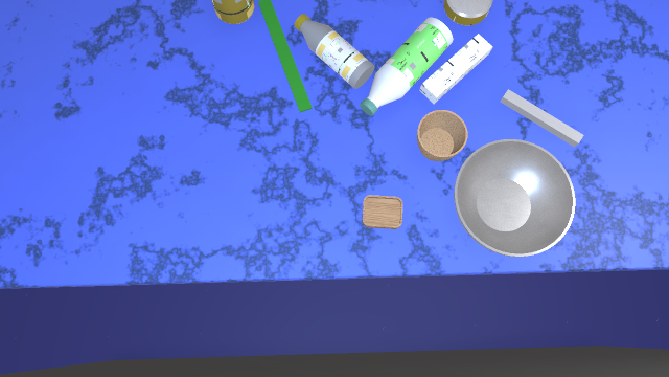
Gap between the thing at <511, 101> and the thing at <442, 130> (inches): 4 inches
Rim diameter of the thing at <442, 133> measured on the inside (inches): 3 inches
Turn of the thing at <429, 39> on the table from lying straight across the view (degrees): 49 deg
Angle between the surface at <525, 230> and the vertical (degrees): 57 deg
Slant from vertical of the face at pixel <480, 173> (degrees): 51 deg
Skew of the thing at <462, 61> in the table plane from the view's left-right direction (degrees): 43 deg
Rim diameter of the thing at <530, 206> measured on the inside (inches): 7 inches
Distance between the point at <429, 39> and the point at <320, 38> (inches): 7 inches
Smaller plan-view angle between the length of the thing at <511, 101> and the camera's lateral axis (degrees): 34 deg
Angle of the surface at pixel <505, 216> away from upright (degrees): 90 deg
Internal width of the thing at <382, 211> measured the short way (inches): 2 inches
